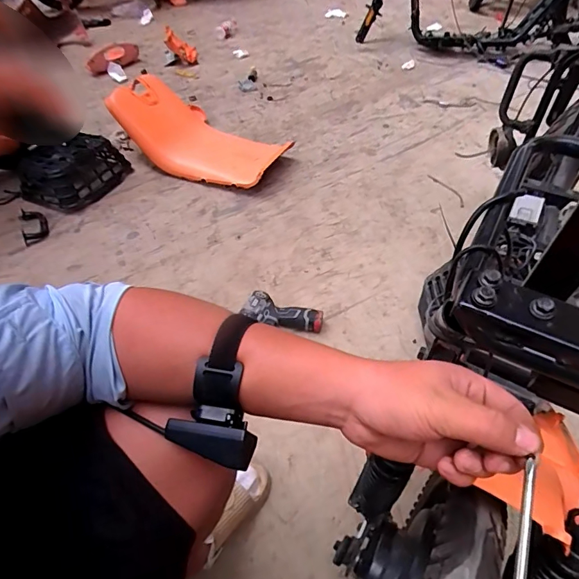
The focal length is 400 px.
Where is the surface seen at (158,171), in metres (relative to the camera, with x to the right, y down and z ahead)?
(-0.499, -0.451, 1.555)

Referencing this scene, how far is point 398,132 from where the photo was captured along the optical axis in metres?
1.81

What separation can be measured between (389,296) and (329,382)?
2.897 ft

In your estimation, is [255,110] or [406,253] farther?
[255,110]

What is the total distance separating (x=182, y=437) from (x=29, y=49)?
6.713 ft

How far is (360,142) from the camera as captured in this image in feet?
5.66

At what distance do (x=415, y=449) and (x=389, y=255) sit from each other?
39.95 inches

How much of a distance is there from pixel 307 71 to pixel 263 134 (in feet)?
2.41

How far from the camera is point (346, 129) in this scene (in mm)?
1810

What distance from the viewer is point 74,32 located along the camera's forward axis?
88.68 inches

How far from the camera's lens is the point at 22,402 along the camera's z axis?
282 millimetres

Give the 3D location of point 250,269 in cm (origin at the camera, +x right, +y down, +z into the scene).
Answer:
(-11.7, -5.9, 121.6)

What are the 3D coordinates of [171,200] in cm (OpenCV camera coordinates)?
(-42.6, -32.1, 146.0)

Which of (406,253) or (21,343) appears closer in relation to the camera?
(21,343)

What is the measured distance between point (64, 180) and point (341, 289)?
994mm

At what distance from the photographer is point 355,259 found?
1.24 metres

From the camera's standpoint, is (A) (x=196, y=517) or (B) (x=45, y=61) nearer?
(A) (x=196, y=517)

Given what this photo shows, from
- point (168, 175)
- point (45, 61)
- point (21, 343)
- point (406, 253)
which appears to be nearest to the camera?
point (21, 343)

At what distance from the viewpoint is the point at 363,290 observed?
45.16 inches

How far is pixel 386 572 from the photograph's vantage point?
1.571 feet

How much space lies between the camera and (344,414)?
0.29m

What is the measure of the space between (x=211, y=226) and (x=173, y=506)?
1.09 meters

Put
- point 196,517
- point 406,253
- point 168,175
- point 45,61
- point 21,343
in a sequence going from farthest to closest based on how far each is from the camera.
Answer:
1. point 45,61
2. point 168,175
3. point 406,253
4. point 196,517
5. point 21,343
